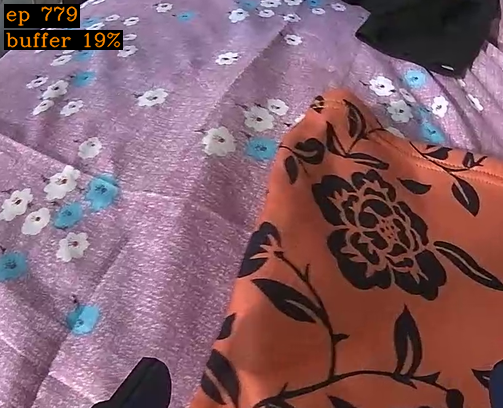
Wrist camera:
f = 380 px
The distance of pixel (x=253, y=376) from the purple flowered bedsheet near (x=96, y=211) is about 13.7cm.
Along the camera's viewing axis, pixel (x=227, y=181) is 22.6cm out.
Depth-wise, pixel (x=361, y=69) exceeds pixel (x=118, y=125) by 6.7cm.
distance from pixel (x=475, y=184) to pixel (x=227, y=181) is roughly 15.9cm
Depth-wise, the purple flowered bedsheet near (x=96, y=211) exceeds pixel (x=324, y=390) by 8.3cm.
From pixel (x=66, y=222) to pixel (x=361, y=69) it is 27.7cm.
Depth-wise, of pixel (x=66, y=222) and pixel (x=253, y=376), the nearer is pixel (x=253, y=376).
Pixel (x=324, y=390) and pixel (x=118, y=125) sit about 22.3cm from each other.
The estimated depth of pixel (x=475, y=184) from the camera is 21.6cm.
